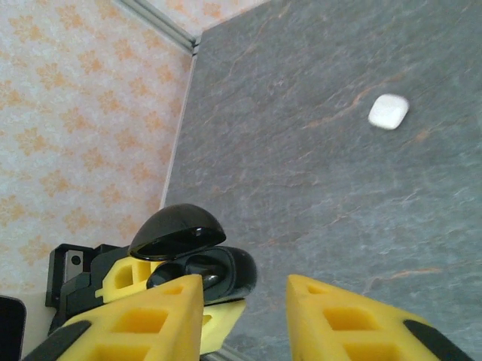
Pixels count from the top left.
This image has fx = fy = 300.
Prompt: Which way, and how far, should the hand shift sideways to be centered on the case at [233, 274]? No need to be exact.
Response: 4 mm to the left

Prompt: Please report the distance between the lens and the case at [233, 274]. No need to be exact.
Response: 113 mm

